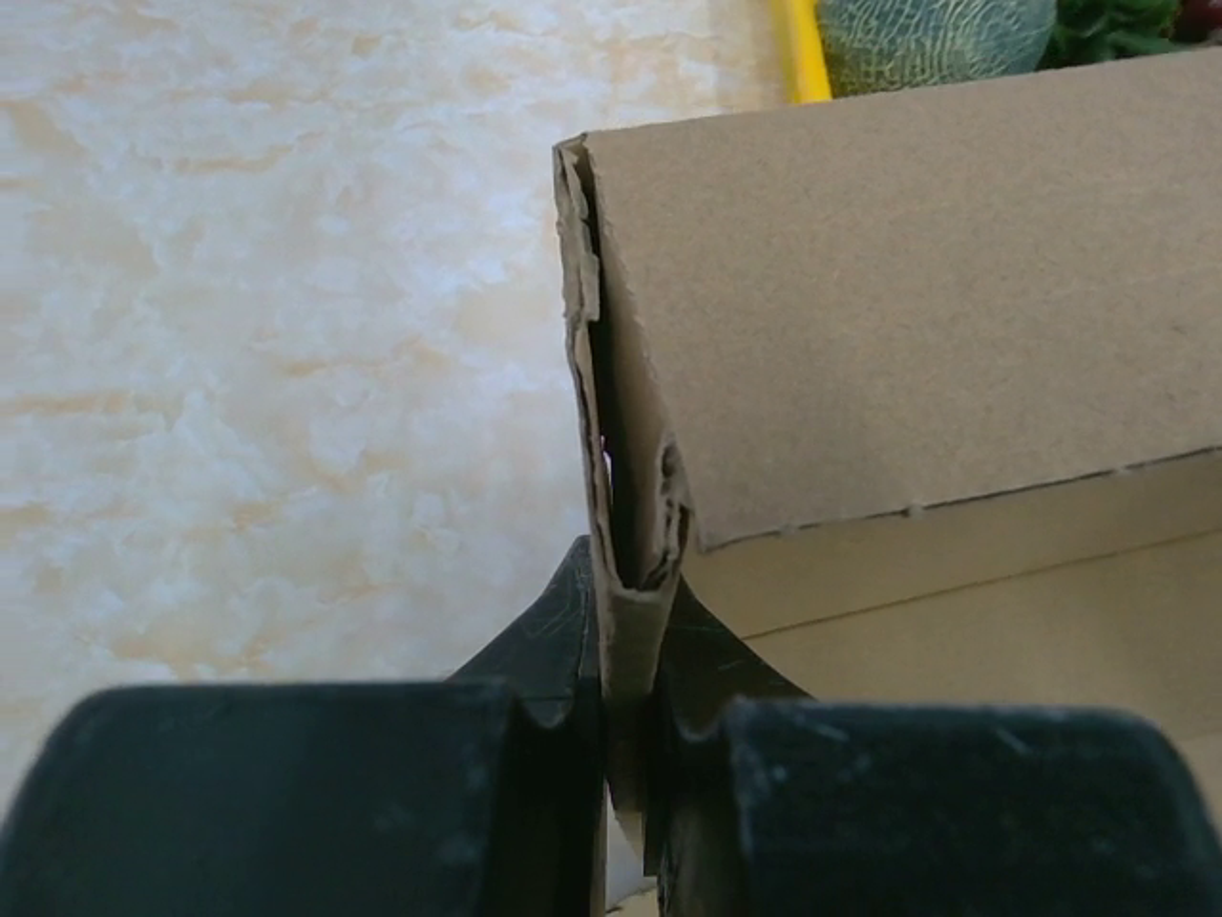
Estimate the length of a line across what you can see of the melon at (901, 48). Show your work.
Actual size: about 10.6 cm
Edge pixels: (825, 48), (1043, 48)
Size in pixels = 1043 - 825 = 218 px
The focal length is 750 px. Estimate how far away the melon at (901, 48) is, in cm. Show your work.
Distance = focal length * actual size / size in pixels = 750 * 10.6 / 218 = 36.5 cm
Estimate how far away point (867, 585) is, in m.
0.230
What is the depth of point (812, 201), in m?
0.083
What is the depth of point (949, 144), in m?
0.087
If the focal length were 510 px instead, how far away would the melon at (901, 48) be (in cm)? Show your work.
Distance = focal length * actual size / size in pixels = 510 * 10.6 / 218 = 24.8 cm
